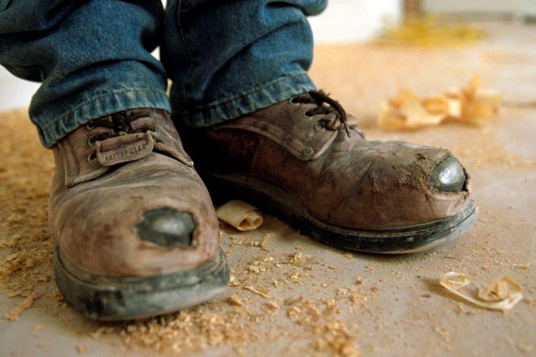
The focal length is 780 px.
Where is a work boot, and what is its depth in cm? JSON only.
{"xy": [337, 177], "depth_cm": 68.0}
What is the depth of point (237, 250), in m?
0.69
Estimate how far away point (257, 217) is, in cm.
73.7
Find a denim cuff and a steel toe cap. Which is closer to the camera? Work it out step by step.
Denim cuff: pixel (245, 100), depth ≈ 73.2 cm
Steel toe cap: pixel (167, 227), depth ≈ 57.5 cm
Depths: 57.5 < 73.2
Answer: steel toe cap
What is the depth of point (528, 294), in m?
0.60
